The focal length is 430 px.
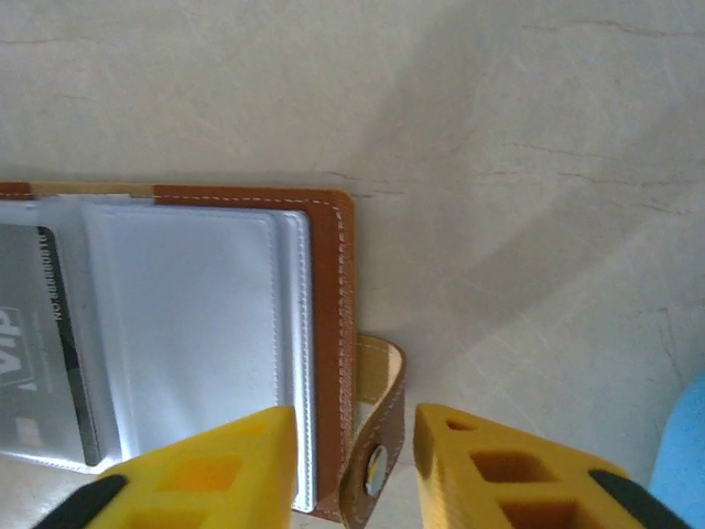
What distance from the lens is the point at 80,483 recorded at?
16.8 centimetres

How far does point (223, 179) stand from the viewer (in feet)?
0.396

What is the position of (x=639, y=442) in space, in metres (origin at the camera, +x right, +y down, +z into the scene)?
(0.078, 0.047, 0.115)

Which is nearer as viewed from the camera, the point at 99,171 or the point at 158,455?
the point at 158,455

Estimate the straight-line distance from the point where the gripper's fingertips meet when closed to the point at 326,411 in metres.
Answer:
0.034

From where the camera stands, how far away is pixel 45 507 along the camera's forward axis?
177 mm

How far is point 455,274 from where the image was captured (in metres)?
0.114

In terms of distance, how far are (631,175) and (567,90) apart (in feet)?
0.080

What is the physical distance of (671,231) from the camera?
0.100m

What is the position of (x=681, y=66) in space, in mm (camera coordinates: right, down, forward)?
(71, -42, 91)

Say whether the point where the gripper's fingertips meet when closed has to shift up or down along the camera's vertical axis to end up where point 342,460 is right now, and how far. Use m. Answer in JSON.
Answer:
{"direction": "down", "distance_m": 0.023}

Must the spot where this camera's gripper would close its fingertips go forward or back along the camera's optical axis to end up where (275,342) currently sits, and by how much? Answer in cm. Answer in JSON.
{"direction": "forward", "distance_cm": 2.7}

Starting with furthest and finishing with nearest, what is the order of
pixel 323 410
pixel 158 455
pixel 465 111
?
1. pixel 323 410
2. pixel 465 111
3. pixel 158 455

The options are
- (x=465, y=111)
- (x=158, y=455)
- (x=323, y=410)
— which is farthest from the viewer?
(x=323, y=410)

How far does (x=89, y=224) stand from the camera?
4.82 inches

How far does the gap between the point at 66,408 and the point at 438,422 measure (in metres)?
0.130

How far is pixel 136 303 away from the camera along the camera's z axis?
126 millimetres

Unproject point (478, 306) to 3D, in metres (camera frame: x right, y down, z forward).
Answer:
(0.035, 0.011, 0.115)

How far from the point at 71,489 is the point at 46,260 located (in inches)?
4.03

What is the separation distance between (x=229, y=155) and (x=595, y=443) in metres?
0.128

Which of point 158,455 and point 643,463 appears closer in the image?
point 158,455

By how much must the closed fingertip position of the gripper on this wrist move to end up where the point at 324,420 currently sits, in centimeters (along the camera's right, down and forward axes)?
(-0.8, 1.0, 3.3)

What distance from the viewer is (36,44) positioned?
0.122 m

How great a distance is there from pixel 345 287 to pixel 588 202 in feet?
0.205

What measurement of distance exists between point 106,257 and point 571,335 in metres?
0.130

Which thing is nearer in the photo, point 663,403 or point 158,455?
point 158,455

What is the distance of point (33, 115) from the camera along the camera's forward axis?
128mm
